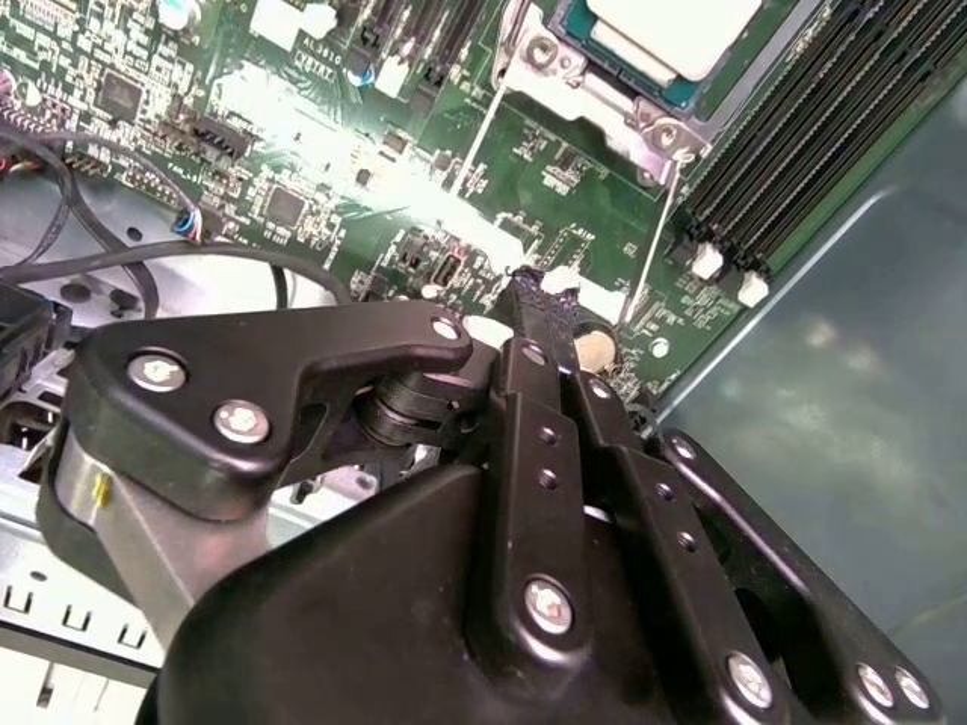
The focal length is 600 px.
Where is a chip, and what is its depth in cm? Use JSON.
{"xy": [118, 97], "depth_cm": 18.8}
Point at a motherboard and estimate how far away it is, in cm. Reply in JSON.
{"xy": [650, 151], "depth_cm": 18.8}
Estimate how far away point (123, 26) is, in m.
0.177
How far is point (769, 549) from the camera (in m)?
0.101
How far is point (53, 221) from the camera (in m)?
0.203
